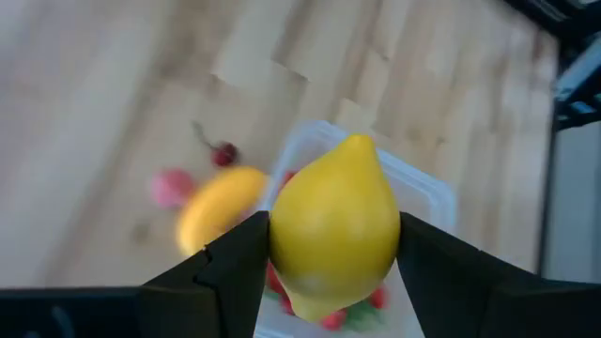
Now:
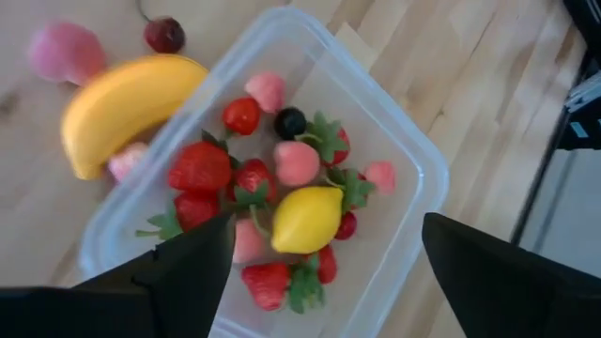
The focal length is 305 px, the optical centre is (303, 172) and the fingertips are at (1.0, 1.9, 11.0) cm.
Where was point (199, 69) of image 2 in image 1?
[258, 173]
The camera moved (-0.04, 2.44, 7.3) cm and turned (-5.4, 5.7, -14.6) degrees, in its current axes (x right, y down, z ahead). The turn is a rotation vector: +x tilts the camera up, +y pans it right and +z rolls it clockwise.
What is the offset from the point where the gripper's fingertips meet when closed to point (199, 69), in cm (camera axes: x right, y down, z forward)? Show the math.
Same point in image 1: (258, 173)
Lens distortion: small
Corrected for the turn = (258, 173) rotated by (5.4, -5.7, 14.6) degrees = (231, 129)
Disparity in y = 129 − 69 = 60 px
Pixels from centre = 129 − 172 = -43 px
Depth = (focal length × move down − pixels from centre × move ahead) / disparity = (305 × 2.44 − (-43) × 7.3) / 60 = (744.2 − (-313.9)) / 60 = 1058.1 / 60 = 17.6 cm
Right of the camera = (x − centre x) × depth / focal length = (199 − 303) × 17.6 / 305 = -6.0 cm
Down from the camera = (y − centre y) × depth / focal length = (69 − 172) × 17.6 / 305 = -5.9 cm
From the fingertips = (right, down, depth) − fingertips = (-6.0, -5.9, 17.6) − (1.0, 1.9, 11.0) = (-7.0, -7.8, 6.6) cm
Would the fingertips close on that exact spot? no
